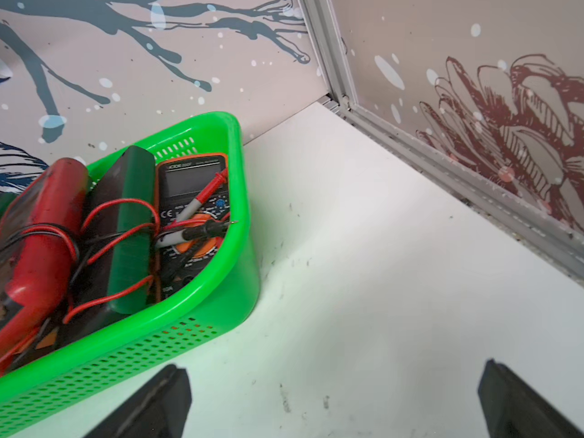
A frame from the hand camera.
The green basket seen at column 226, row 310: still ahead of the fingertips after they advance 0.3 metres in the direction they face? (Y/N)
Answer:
N
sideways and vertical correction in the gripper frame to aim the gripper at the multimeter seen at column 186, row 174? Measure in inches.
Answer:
left by 6.2 inches, then down by 1.2 inches
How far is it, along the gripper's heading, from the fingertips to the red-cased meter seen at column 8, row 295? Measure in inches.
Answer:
3.5 inches
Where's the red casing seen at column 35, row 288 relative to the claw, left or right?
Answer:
left
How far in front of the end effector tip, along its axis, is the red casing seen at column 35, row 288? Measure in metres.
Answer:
0.096 metres
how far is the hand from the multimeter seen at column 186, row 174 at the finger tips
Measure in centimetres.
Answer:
28.9 centimetres
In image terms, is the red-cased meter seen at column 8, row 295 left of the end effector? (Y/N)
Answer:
Y
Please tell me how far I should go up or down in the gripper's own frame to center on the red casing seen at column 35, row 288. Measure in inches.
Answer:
down by 2.0 inches
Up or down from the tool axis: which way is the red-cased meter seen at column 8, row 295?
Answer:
down
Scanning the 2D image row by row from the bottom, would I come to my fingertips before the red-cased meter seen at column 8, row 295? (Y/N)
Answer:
Y
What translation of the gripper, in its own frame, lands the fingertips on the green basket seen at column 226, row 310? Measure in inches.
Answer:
left by 3.5 inches, then down by 3.8 inches, then forward by 4.9 inches
